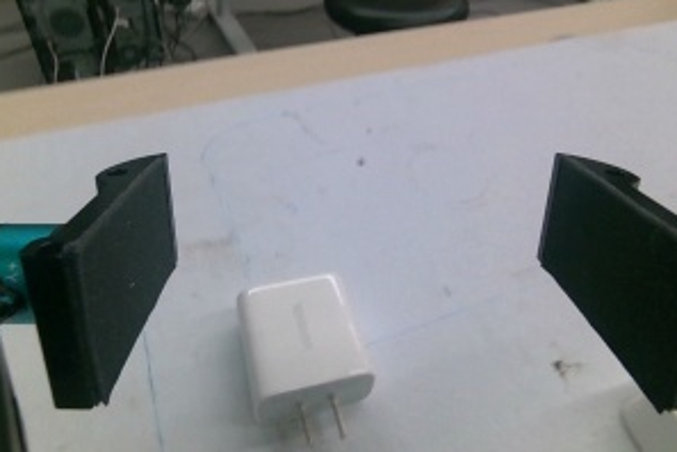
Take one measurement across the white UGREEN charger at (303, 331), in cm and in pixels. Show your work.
Real size ≈ 5.1 cm
Edges: (296, 281), (315, 410)
Apparent size = √((315 − 296)² + (410 − 281)²) = 130 px
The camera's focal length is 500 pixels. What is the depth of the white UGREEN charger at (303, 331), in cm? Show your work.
Distance = focal length × real size ÷ apparent size = 500 × 5.1 ÷ 130 = 19.6 cm
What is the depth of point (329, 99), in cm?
36.4
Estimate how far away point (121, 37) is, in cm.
149.1
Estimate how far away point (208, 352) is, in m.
0.218
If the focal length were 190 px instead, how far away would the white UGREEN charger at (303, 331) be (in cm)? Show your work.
Distance = focal length × real size ÷ apparent size = 190 × 5.1 ÷ 130 = 7.5 cm
